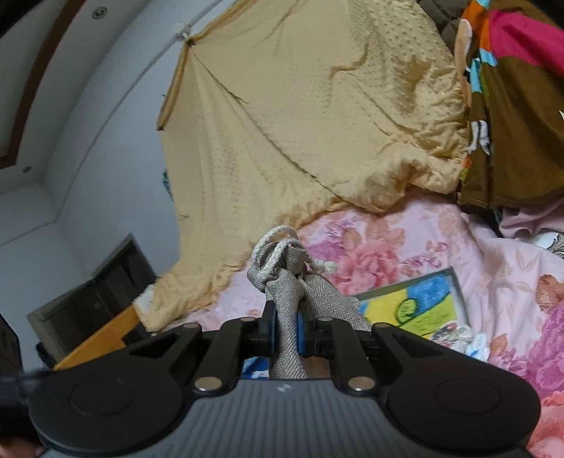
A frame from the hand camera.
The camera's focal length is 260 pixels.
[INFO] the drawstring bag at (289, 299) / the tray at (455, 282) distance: 27.9 centimetres
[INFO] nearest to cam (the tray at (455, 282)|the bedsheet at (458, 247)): the tray
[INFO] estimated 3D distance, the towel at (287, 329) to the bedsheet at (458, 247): 37.6 centimetres
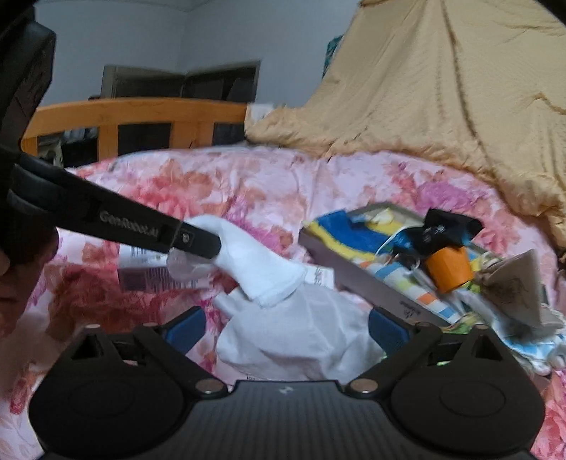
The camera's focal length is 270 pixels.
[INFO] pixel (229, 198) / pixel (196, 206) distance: 5.3 centimetres
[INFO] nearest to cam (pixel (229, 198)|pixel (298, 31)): pixel (229, 198)
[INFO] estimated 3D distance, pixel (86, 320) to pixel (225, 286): 11.7 centimetres
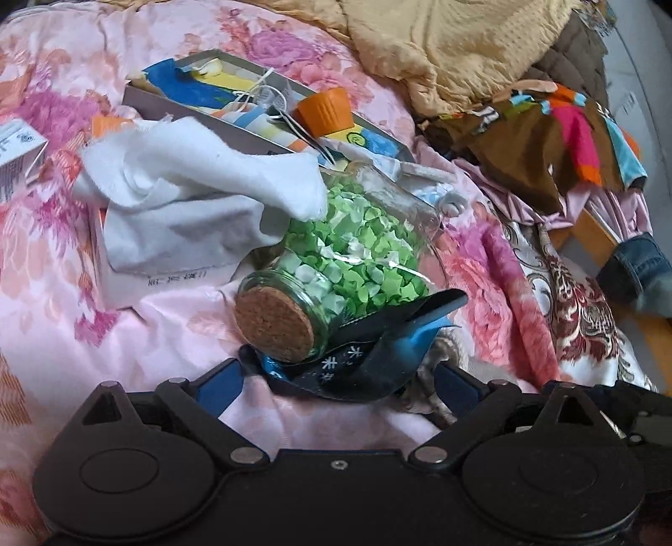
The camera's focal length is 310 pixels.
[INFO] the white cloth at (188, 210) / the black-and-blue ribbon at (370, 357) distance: 11.0 centimetres
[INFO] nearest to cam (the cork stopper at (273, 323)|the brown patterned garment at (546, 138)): the cork stopper
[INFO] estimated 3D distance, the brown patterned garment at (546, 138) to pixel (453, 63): 31.3 centimetres
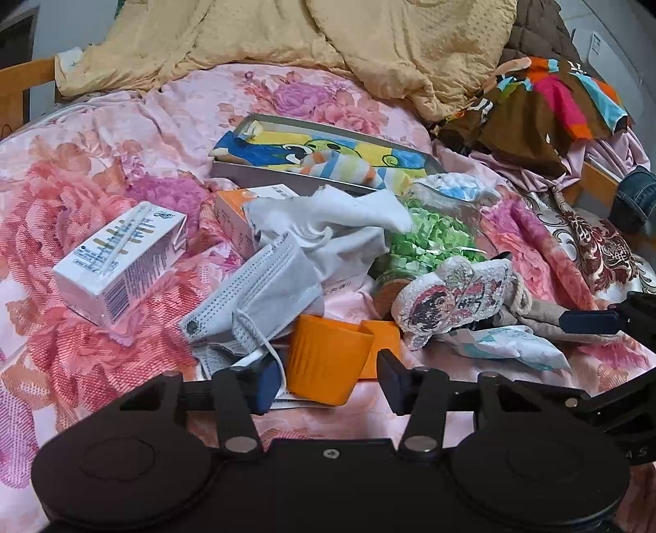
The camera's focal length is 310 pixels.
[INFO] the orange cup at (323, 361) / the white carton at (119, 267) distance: 14.0 centimetres
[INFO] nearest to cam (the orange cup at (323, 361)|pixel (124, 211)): the orange cup at (323, 361)
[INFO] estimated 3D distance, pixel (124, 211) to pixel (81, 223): 4.8 centimetres
